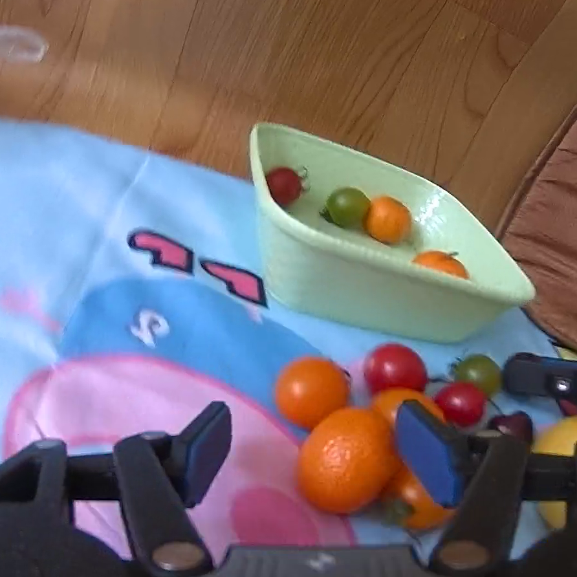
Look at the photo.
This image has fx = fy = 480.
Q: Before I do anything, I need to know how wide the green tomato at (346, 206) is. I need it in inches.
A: 1.2
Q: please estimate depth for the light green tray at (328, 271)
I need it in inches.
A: 9.0
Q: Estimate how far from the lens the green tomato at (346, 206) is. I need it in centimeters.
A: 34.1
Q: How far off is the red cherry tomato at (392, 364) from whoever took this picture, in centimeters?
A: 21.2
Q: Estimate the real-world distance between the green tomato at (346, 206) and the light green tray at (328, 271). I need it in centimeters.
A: 12.6
